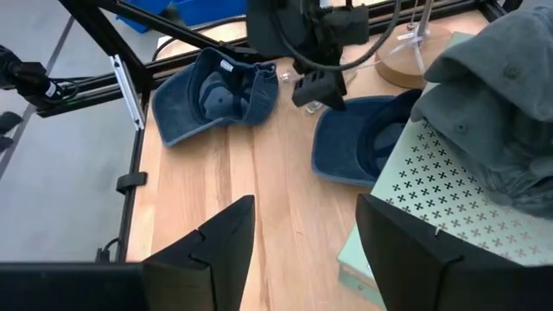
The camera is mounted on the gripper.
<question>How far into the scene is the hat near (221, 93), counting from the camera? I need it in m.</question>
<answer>0.528 m</answer>
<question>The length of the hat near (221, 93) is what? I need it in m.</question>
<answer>0.255 m</answer>
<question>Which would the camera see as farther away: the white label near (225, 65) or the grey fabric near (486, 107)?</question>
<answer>the white label</answer>
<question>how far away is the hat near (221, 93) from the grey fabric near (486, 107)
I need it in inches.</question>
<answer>16.6 in</answer>
